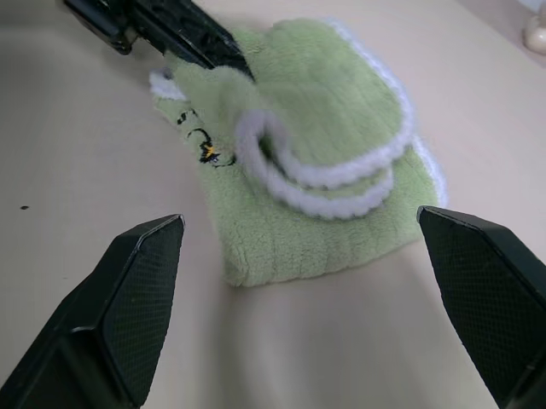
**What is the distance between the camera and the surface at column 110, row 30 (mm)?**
~179 mm

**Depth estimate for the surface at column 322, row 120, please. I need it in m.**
~0.170 m

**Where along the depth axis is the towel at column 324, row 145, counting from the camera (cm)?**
~15.9 cm

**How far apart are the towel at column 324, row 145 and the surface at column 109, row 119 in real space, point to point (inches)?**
~4.5 in

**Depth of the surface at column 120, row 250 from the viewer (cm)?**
~7.0 cm

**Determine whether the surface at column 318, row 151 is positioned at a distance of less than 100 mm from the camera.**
No

